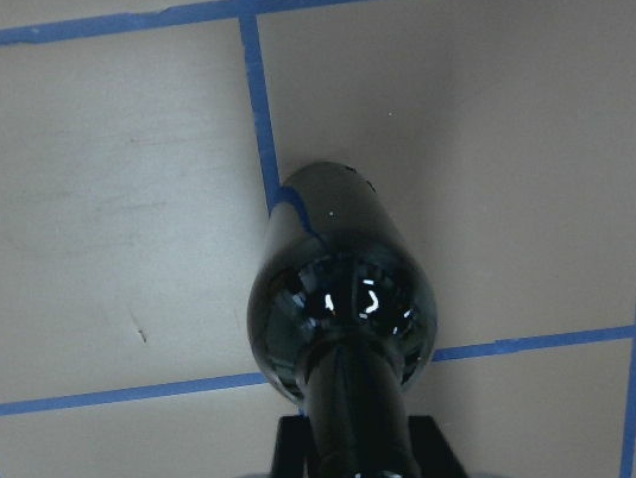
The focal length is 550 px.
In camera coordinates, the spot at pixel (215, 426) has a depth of 399 mm.
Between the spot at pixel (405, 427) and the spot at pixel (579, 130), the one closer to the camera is the spot at pixel (405, 427).
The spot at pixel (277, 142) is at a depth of 333 mm.
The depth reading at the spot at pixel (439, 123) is 332 mm.
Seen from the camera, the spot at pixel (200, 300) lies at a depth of 365 mm.
